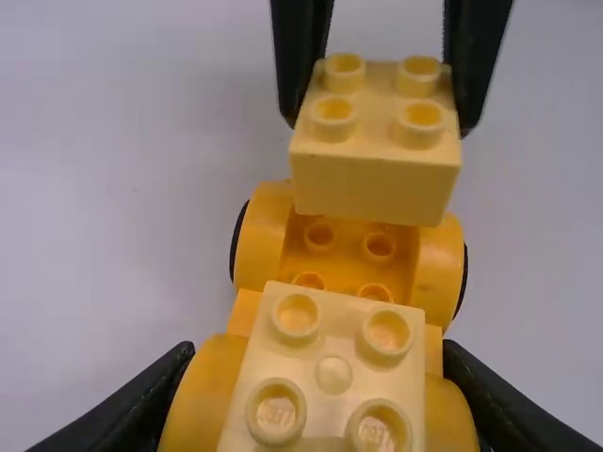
Operator: If this image were a map with north pointing up, which of the held yellow block located at (372, 185) or the black wheels would lie further north?
Robot: the held yellow block
Operator: If the black wheels were shoved to the right across the picture, would it head toward the middle or the edge?
Robot: the edge
Operator: Moving the center of a region of interest from the held yellow block located at (372, 185) over to the black wheels, is the horizontal move to the right or left?
Robot: right
